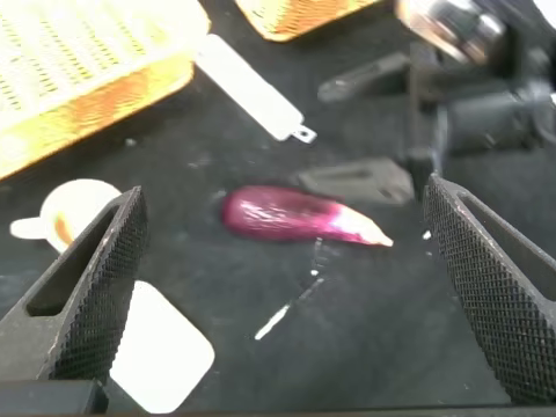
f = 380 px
### how far between the surface at <52, 102> and the surface at <364, 260>
Use centimeters.
29.4 cm

### Tell me how far it is between the surface at <429, 173> and the surface at <299, 373>. Use centimeters.
19.1 cm

### is the camera less than 40 cm away from the surface at <52, 102>
Return a boolean.
true

### Distance of the surface at <447, 212> from the lens, in centimeters?
11.3 cm

### In this picture, how far from the camera is the surface at <429, 173>, in centimeters?
24.5 cm

### how far between the surface at <183, 247> and the surface at <108, 283>
Use centimeters.
22.5 cm

